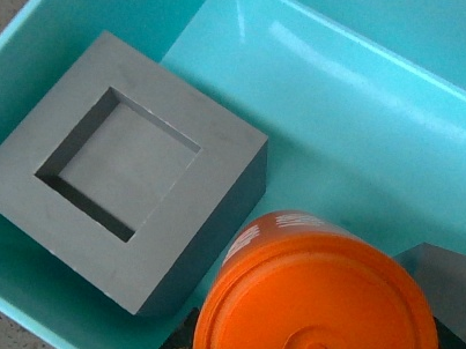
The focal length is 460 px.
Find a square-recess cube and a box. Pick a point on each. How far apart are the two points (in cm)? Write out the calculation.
Square-recess cube: at (127, 172), depth ≈ 19.8 cm
Box: at (431, 84), depth ≈ 27.9 cm
Offset across the image ≈ 17.3 cm
Depth offset = 27.9 − 19.8 = 8.1 cm
Total distance = √(offset across the image² + depth offset²) = √(17.3² + 8.1²) = 19.1 cm
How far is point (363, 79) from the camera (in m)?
0.281
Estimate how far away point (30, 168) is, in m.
0.186
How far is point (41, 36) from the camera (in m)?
0.193
